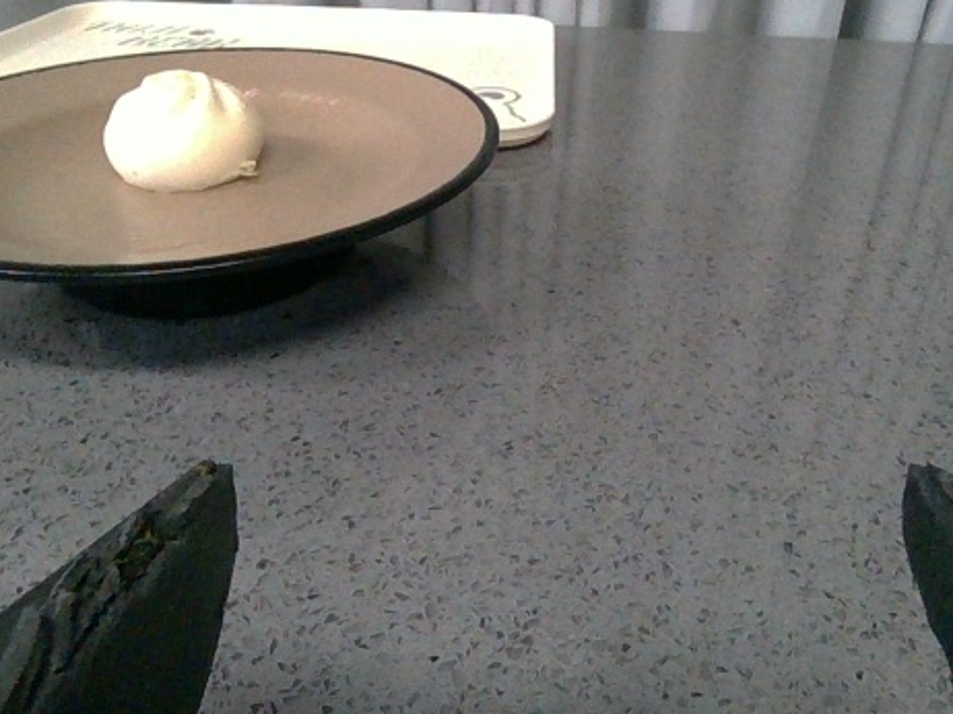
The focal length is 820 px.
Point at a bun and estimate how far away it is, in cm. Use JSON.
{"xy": [184, 128], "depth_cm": 28.9}
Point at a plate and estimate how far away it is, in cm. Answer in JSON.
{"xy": [403, 201], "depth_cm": 24.3}
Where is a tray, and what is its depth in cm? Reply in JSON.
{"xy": [444, 42], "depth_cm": 59.7}
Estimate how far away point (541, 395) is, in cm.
24.0
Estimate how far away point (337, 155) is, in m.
0.329
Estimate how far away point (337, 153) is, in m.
0.330
